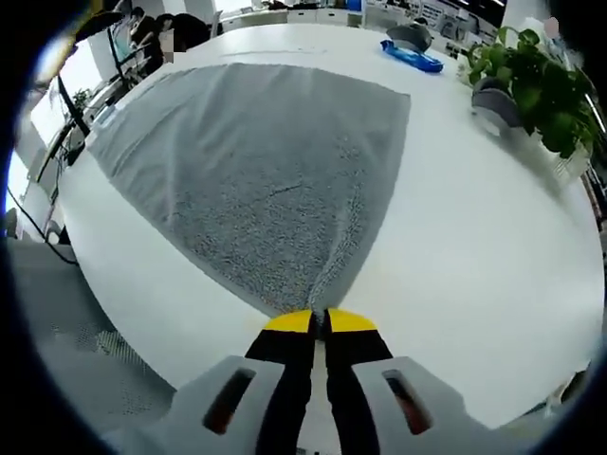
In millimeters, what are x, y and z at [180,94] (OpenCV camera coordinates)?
(-269, -258, 276)

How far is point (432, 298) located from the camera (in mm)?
126

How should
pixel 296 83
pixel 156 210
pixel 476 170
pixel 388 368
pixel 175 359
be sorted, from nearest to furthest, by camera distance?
1. pixel 388 368
2. pixel 175 359
3. pixel 156 210
4. pixel 476 170
5. pixel 296 83

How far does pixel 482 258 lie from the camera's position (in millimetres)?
137

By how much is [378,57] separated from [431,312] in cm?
51.9

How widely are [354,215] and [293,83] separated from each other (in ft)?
0.767

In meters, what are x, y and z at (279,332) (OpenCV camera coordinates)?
(-0.016, 0.051, 0.082)

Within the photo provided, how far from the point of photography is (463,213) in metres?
0.157

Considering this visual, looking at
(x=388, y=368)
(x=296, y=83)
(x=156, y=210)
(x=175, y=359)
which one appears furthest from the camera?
(x=296, y=83)

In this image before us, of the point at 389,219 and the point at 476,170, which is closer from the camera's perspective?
the point at 389,219

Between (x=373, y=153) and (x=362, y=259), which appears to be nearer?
(x=362, y=259)

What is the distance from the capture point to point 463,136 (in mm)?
213

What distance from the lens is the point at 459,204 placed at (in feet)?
0.531

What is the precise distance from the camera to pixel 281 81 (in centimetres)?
25.8

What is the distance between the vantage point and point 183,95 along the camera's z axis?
271mm

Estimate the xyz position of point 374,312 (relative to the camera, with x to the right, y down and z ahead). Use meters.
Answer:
(0.041, 0.062, 0.123)

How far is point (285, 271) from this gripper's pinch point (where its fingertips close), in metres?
0.038

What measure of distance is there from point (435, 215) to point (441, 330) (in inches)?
3.87

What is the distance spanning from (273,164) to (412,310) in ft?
0.553

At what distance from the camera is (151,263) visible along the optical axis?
13.3cm

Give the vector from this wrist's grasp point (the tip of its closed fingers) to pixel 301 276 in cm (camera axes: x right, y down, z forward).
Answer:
(-2.0, -1.8, 0.7)

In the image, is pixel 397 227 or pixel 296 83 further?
pixel 296 83

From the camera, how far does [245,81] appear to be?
266 millimetres

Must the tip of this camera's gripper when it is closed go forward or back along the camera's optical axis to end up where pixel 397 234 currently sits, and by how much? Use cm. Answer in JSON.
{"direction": "forward", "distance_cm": 2.1}

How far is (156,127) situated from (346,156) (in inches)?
12.34

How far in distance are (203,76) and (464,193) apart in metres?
0.510

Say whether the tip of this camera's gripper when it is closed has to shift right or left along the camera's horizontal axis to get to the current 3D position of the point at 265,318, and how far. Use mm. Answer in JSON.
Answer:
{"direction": "left", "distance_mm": 44}
